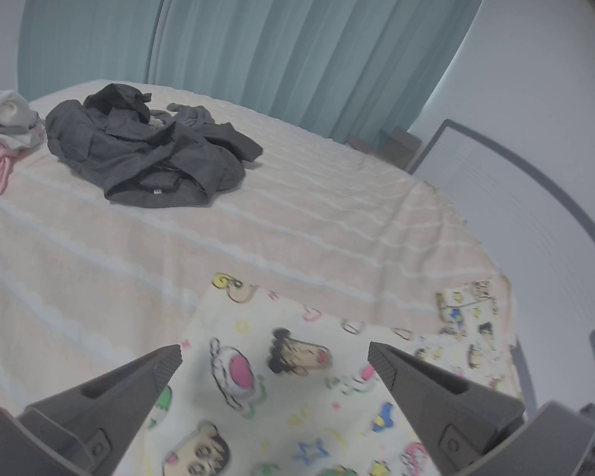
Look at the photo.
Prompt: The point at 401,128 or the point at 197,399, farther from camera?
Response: the point at 401,128

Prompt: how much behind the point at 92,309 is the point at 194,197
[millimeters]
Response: ~144 millimeters

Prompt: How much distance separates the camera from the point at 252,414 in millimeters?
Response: ~116 millimeters

